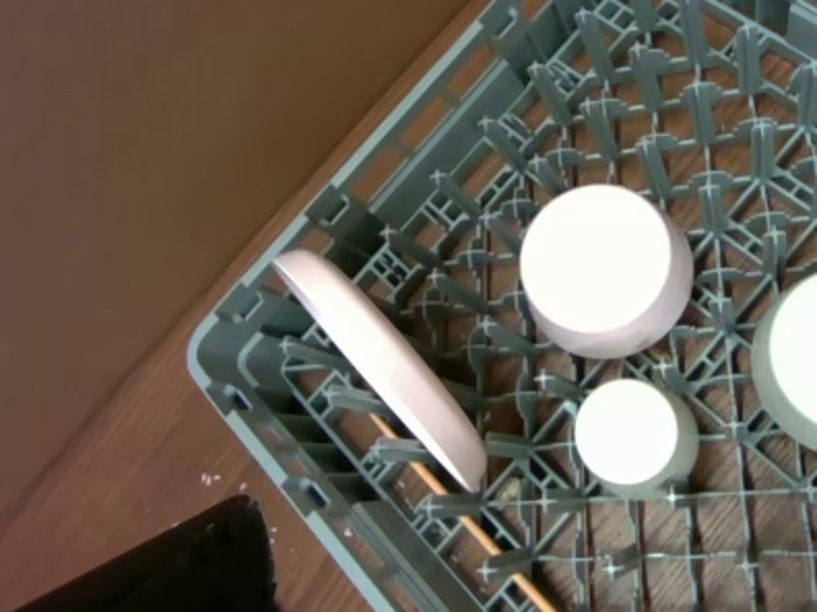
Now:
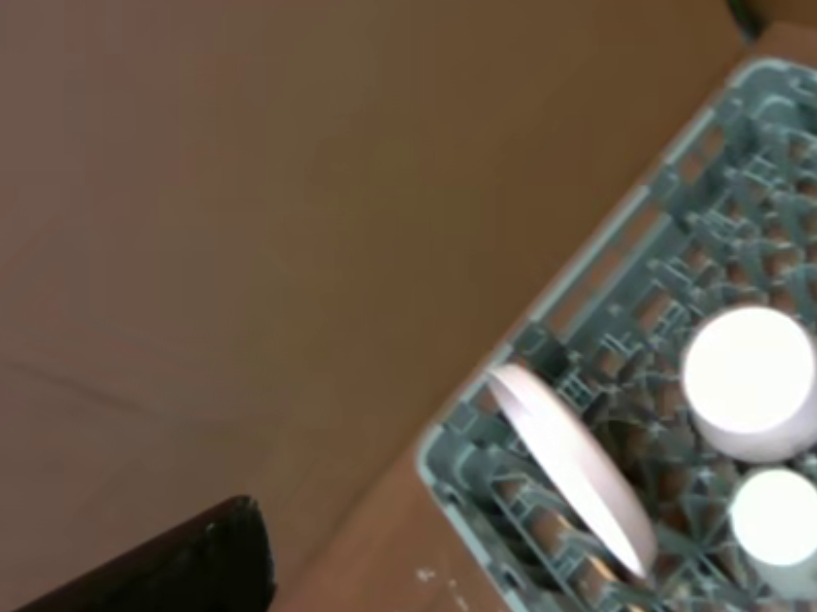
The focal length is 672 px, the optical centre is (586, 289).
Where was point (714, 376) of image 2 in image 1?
[557, 264]
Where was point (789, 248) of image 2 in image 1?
[641, 111]
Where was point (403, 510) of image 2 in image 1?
[176, 404]
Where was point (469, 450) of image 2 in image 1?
[255, 339]
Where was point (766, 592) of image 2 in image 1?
[599, 491]
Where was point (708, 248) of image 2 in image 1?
[549, 103]
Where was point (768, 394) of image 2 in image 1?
[617, 288]
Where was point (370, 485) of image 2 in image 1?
[129, 374]
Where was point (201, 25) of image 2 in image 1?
out of view
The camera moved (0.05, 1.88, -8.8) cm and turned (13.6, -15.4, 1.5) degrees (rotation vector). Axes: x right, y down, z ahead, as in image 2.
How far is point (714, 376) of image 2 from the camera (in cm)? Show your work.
Match in image 1: (557, 264)
Lens distortion: small
With the camera's turn undone = (557, 264) rotated by (-13.6, 15.4, -1.5) degrees = (744, 426)
Parallax in y = 426 - 376 = 50 px
Pixels from centre = 426 - 289 = 137 px
Depth = (focal length · move down - pixels from centre · move ahead) / parallax = (672 · 1.88 - 137 · (-8.8)) / 50 = (1263.36 - (-1205.6)) / 50 = 2468.96 / 50 = 49.4 cm
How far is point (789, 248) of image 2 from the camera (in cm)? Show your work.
Match in image 1: (641, 111)
Lens distortion: small
With the camera's turn undone = (641, 111) rotated by (-13.6, 15.4, -1.5) degrees = (824, 266)
Parallax in x = 824 - 789 = 35 px
Pixels from centre = 824 - 586 = 238 px
Depth = (focal length · move right - pixels from centre · move ahead) / parallax = (672 · 0.05 - 238 · (-8.8)) / 35 = (33.6 - (-2094.4)) / 35 = 2128 / 35 = 60.8 cm
